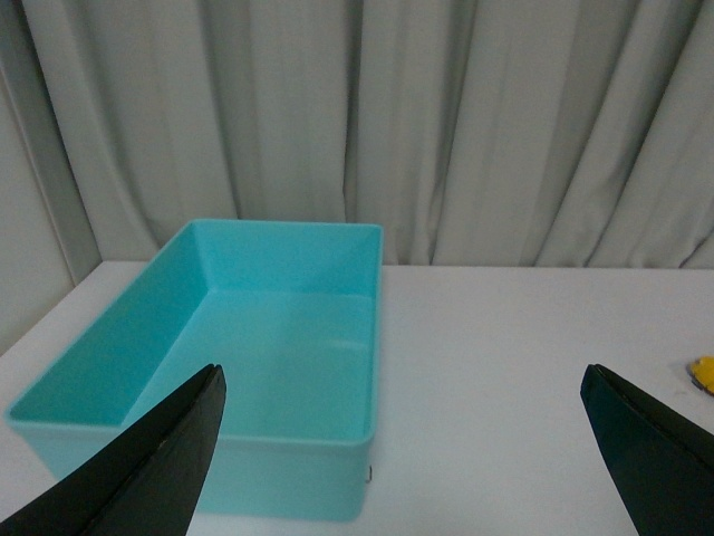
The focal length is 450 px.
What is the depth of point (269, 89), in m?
0.533
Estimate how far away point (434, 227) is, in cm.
63.9
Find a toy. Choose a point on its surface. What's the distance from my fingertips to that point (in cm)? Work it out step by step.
Where the fingertips would meet: pixel (395, 368), depth ≈ 10.2 cm
Toy: pixel (702, 373), depth ≈ 45.0 cm
Forward = object depth − fingertip depth = 45.0 − 10.2 = 34.8 cm
Right of the fingertips ≈ 34.4 cm
Down from the fingertips ≈ 8.0 cm
Straight-line distance = √(forward² + right² + down²) = √(34.8² + 34.4² + 8.0²) = 49.6 cm
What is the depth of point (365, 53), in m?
0.507
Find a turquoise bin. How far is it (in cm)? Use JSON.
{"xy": [292, 369], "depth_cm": 46.5}
